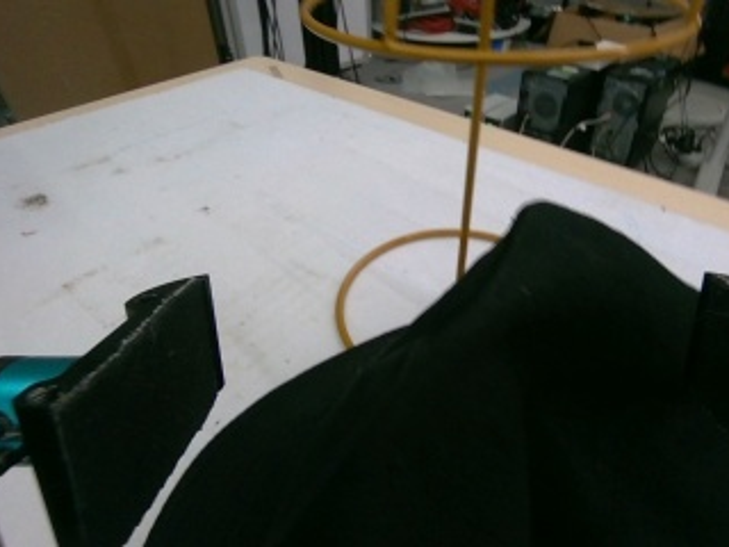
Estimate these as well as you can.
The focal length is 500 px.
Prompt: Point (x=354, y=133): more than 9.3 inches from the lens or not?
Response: yes

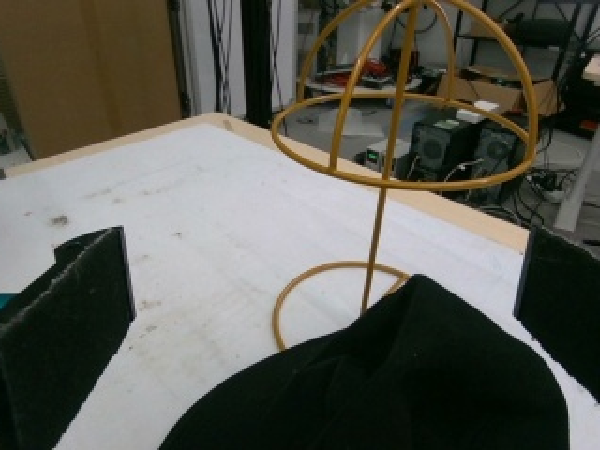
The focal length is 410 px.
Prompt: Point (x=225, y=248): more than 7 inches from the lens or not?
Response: yes

